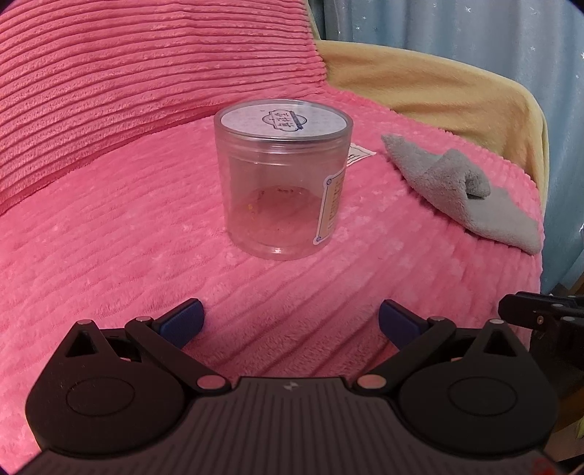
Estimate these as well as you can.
Am I right that point x=287, y=80 is closer to the camera than point x=161, y=189, or not? Reply YES or NO. Answer: NO
Guess how far point x=152, y=126 is from the lens. Answer: 36.3 centimeters
From where the camera sits, does point x=218, y=320 lie nearer than point x=112, y=142? Reply YES or NO. Answer: YES
Let me know the depth of point x=79, y=179. Answer: 26.8 centimeters
What is the true 3D distance from point x=79, y=179 to point x=218, y=320? Answer: 29.7 centimeters
